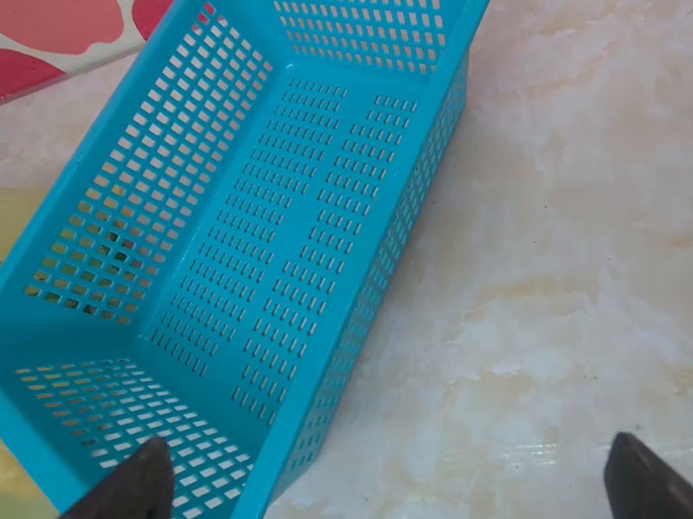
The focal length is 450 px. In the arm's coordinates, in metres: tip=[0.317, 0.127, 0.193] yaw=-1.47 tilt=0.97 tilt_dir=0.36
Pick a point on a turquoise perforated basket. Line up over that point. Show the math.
Turquoise perforated basket: at (175, 314)
Going straight down, the gripper lands at: (498, 444)
Offset right in the picture ≈ -0.252 m
Offset up in the picture ≈ 0.091 m
Picture right, in the arm's axes = (cos(yaw), sin(yaw)) = (cos(-1.47), sin(-1.47)) = (0.101, -0.995)
Picture up, in the arm's axes = (-sin(yaw), cos(yaw)) = (0.995, 0.101)
Move = offset right · picture right + offset up · picture up = -0.252 · (0.101, -0.995) + 0.091 · (0.995, 0.101) = (0.065, 0.260) m
Goal = tip + move = (0.317, 0.127) + (0.065, 0.260) = (0.382, 0.387) m
Distance to move = √(0.065² + 0.260²) = 0.268 m
Lined up before the move (within 0.02 m)? 0.268 ≥ 0.02, so no
